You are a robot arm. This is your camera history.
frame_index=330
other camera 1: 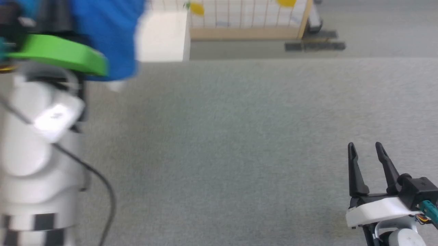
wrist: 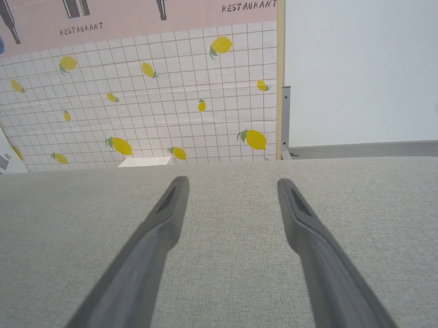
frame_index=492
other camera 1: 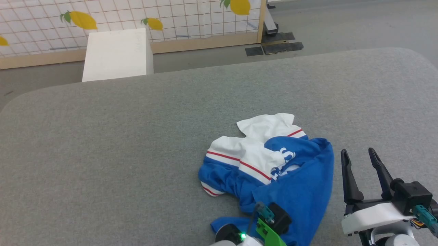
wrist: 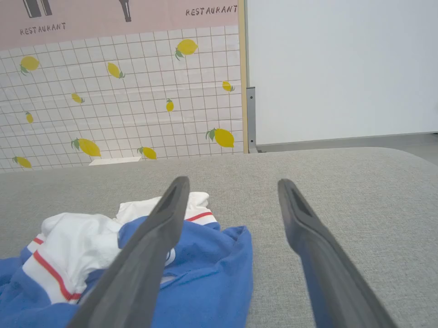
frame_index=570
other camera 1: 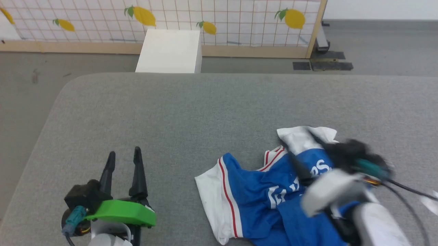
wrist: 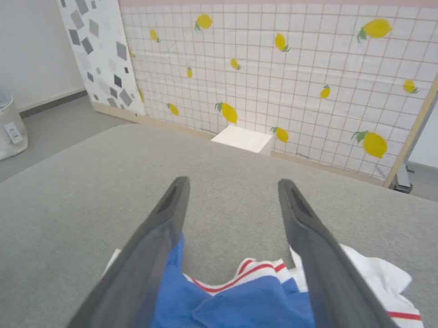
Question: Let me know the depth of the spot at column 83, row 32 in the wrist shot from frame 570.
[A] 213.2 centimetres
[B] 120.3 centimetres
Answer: [B] 120.3 centimetres

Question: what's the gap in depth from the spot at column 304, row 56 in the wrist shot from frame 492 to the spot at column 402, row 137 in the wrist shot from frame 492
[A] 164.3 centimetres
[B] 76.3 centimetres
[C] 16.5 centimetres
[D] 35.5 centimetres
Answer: [C] 16.5 centimetres

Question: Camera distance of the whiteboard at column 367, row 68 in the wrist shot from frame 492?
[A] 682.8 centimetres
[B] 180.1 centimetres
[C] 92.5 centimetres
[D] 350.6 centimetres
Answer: [C] 92.5 centimetres

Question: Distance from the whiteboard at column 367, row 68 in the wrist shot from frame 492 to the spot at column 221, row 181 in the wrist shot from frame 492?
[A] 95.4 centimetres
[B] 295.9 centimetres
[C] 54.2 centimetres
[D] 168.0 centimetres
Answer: [A] 95.4 centimetres

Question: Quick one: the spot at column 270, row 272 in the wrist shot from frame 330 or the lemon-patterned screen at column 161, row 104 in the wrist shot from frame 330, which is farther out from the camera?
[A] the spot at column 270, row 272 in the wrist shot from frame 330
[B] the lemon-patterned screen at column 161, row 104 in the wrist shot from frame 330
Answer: [B] the lemon-patterned screen at column 161, row 104 in the wrist shot from frame 330

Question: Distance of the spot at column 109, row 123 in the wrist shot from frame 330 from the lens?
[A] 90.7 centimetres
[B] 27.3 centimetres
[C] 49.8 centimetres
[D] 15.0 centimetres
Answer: [A] 90.7 centimetres

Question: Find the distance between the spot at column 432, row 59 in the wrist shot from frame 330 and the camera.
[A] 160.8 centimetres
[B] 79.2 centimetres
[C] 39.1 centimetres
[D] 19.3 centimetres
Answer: [B] 79.2 centimetres

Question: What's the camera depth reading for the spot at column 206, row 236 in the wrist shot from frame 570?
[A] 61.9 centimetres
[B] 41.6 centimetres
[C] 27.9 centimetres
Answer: [C] 27.9 centimetres

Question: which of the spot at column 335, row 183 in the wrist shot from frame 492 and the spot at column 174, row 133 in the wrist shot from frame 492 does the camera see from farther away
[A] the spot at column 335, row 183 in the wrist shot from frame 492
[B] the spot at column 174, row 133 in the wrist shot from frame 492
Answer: [B] the spot at column 174, row 133 in the wrist shot from frame 492

